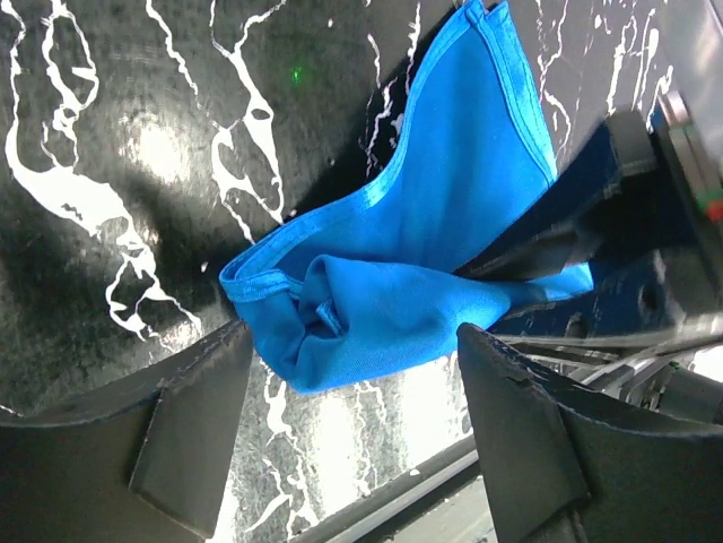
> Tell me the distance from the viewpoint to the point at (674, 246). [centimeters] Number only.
12.5
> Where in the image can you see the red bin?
No red bin in view.
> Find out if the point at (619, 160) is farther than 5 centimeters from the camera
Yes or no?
Yes.
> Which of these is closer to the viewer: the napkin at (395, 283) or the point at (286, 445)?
napkin at (395, 283)
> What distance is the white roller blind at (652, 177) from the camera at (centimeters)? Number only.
White roller blind not found.
